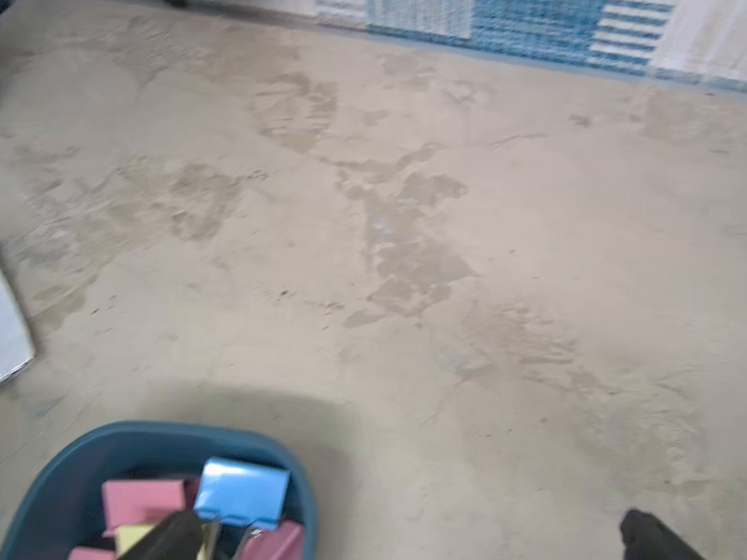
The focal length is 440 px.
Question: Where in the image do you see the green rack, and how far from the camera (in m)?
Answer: I don't see any green rack in this image.

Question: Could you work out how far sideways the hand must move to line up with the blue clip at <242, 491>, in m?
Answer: Left 0.106 m

